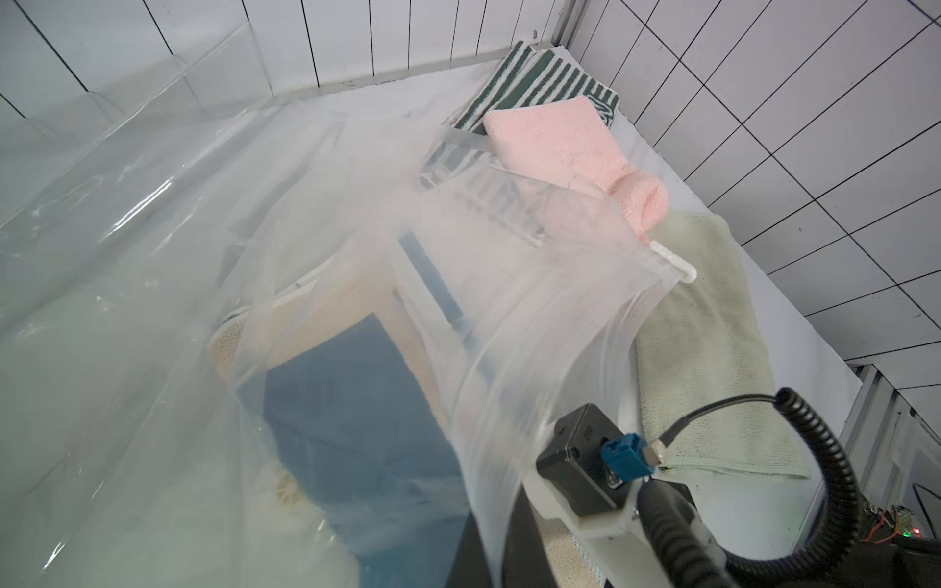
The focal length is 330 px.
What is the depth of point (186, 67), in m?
0.327
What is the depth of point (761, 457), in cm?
35.5
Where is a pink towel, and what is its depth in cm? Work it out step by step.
Pixel: (554, 141)
Endpoints: (504, 109), (667, 196)
Size in the image = √((667 − 504)² + (196 − 109)²) = 185 px
Actual size ≈ 23.1 cm
Distance from the camera = focal length × actual size ÷ size in the image = 330 × 23.1 ÷ 185 = 41.2 cm
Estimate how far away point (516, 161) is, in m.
0.404
